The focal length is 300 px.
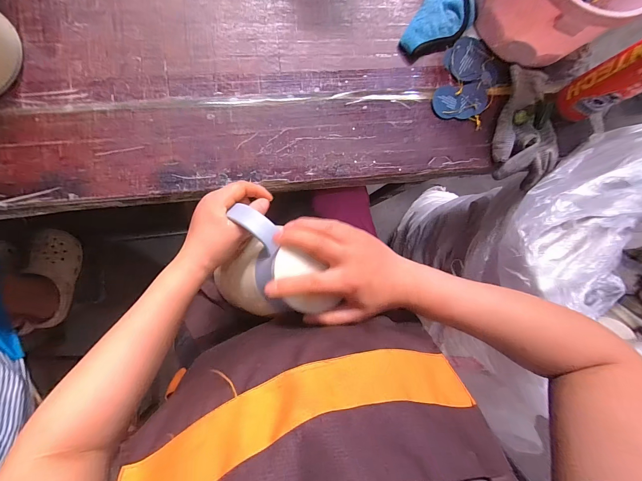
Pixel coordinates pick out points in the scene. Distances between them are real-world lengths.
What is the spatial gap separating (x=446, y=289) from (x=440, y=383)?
0.11 m

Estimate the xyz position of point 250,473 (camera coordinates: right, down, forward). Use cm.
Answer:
(-3.9, 13.1, 16.6)

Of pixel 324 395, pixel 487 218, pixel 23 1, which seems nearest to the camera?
pixel 324 395

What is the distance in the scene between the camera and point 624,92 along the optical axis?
43.0 cm

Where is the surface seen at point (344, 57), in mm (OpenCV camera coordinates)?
(37, -285, 458)

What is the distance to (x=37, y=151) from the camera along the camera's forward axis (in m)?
0.39

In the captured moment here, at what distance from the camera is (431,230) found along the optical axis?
82.1 centimetres

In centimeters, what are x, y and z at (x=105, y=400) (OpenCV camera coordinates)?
(-18.6, 13.9, 25.5)

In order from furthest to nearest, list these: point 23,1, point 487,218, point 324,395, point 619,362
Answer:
point 487,218, point 23,1, point 619,362, point 324,395

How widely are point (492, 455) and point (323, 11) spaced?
576 millimetres

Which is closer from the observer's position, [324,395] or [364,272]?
[324,395]

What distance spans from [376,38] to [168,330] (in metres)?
0.51

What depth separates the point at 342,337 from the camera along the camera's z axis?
270 mm

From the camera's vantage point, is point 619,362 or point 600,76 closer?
point 619,362

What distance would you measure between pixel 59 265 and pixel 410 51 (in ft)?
3.21

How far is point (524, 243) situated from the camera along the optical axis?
1.329 feet

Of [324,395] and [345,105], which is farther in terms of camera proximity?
[345,105]

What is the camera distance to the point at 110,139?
0.41 metres

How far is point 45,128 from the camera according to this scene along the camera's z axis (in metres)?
0.39

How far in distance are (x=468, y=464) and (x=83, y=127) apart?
1.813 feet

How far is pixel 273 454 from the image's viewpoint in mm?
172

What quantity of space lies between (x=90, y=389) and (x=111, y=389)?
0.055 feet

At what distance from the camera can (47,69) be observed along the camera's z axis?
39.8 centimetres
